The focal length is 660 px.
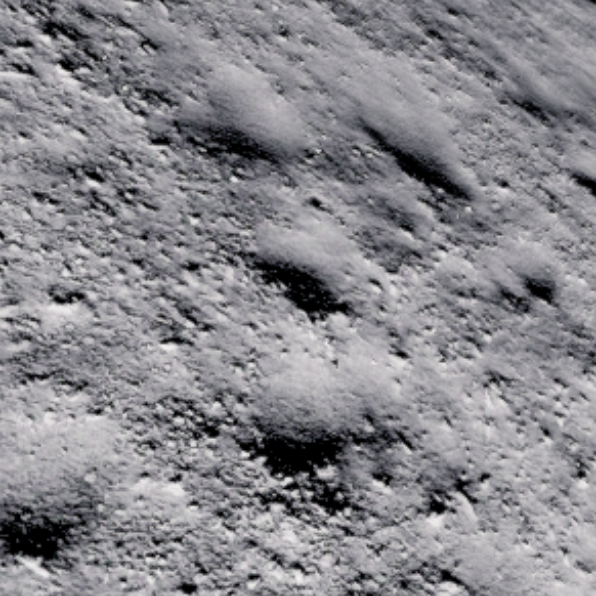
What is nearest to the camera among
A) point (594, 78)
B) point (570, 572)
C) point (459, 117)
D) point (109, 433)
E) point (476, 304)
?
point (109, 433)

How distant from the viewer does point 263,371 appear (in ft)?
12.1

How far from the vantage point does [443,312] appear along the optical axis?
15.3ft

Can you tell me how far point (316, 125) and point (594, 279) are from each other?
2.86 m

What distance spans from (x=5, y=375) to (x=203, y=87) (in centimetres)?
258

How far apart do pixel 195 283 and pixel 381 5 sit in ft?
14.5

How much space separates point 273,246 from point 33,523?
2109 mm

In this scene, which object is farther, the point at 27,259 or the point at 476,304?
the point at 476,304

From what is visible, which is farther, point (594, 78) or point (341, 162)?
point (594, 78)

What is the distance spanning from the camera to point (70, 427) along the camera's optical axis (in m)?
3.05

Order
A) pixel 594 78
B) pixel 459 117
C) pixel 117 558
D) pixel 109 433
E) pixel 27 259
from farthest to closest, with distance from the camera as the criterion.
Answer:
pixel 594 78, pixel 459 117, pixel 27 259, pixel 109 433, pixel 117 558

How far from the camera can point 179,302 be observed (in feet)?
12.0

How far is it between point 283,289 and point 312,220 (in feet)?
2.24

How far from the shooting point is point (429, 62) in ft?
21.2

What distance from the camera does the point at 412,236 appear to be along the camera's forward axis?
194 inches

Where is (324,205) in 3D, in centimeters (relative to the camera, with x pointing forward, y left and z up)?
(463, -19, 67)

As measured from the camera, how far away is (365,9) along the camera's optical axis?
6.46 m

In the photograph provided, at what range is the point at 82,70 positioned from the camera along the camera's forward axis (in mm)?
4180

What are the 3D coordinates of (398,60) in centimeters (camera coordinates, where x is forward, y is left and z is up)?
(620, -97, 231)

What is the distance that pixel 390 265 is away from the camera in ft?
15.2

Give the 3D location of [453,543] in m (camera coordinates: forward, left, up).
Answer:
(3.74, -0.86, -1.35)

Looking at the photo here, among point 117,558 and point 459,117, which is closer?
point 117,558

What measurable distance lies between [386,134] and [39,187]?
2.97 meters
